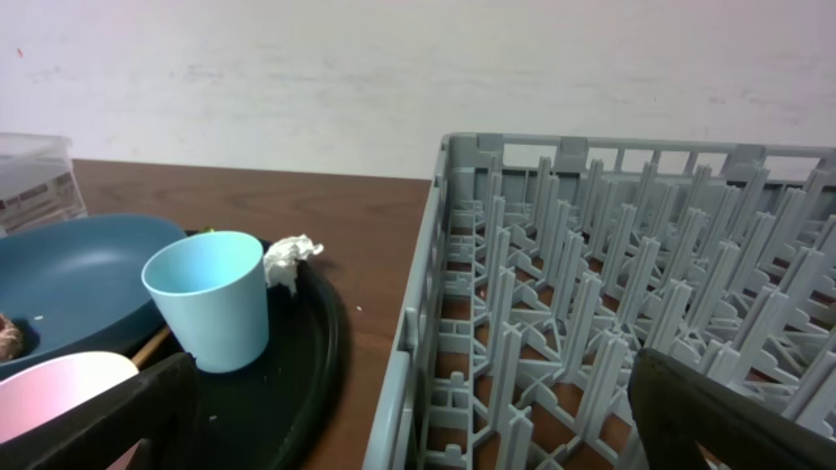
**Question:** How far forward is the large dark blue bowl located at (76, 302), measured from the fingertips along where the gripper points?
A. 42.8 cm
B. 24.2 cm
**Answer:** B

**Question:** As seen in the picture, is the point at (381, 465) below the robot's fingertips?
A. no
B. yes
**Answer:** B

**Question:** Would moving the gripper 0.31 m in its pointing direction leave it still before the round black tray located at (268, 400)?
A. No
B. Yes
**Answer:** A

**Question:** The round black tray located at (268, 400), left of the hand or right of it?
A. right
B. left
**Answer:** B

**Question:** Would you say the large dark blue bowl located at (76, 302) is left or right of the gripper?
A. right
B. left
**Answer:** B

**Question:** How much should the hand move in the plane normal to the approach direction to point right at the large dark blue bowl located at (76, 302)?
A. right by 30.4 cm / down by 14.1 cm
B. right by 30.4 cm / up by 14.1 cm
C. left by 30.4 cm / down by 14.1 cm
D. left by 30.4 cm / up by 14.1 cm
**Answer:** C

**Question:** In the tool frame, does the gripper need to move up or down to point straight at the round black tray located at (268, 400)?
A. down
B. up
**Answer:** A

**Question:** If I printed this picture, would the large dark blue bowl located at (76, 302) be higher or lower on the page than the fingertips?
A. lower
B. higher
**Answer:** B

